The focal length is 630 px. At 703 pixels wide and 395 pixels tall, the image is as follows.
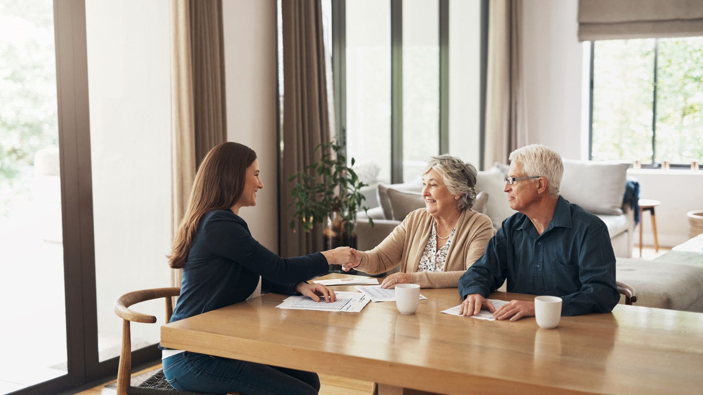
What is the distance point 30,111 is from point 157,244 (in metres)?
0.99

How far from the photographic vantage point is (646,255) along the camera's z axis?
6.77 meters

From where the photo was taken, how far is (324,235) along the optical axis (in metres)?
4.33

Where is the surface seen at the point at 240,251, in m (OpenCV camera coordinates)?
(-0.34, 0.17, 1.93)

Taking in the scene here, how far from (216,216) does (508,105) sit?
5867 mm

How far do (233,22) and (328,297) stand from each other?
8.11 feet

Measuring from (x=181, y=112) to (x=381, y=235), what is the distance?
5.42 feet

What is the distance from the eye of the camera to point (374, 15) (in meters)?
5.23

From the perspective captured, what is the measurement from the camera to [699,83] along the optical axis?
729 centimetres

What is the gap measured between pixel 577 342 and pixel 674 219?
6.30 metres

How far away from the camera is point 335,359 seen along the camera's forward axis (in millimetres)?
1479

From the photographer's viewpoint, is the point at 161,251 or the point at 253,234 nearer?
the point at 161,251

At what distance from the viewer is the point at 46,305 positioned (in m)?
3.01

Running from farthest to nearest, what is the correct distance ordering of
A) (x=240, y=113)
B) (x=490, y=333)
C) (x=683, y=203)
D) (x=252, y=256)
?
(x=683, y=203) > (x=240, y=113) > (x=252, y=256) > (x=490, y=333)

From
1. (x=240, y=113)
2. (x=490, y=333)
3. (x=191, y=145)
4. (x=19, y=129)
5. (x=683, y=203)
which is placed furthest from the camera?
(x=683, y=203)

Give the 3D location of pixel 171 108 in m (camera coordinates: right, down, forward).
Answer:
(-0.96, -0.48, 3.38)

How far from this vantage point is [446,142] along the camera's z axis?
653 centimetres

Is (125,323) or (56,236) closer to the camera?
(125,323)

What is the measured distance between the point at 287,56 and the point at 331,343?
119 inches

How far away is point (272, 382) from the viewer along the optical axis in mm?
1862

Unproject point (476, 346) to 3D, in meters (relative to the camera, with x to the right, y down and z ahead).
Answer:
(0.30, 0.36, 1.51)

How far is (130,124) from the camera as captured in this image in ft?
11.1

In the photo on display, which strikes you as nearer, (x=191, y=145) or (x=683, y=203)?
(x=191, y=145)
